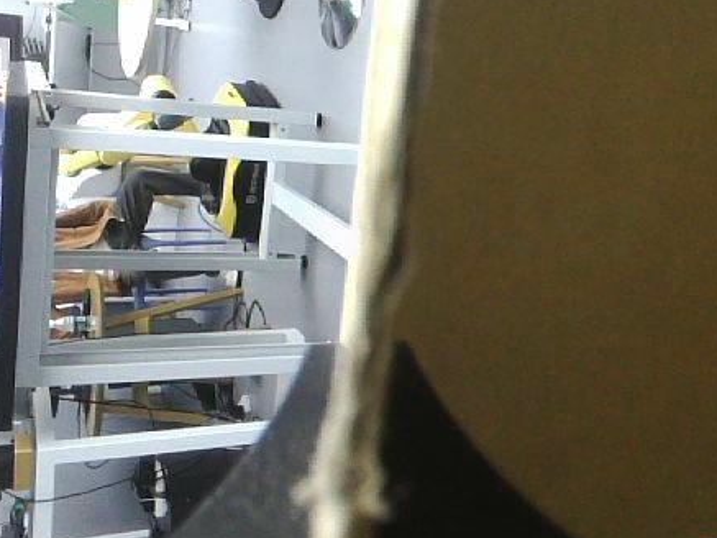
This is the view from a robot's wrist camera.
what is distance of pixel [159, 528] to the camera
Measure in metres. Return JSON. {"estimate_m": 2.78}
I'd like the distance from the camera to pixel [338, 69]. Measure in metres. Return JSON. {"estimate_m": 2.58}
Does pixel [181, 319] lie beyond 2.8 m of the camera? Return JSON. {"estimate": true}
Depth estimate for pixel [4, 46], please. Measure in metres. Return JSON. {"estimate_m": 4.68}
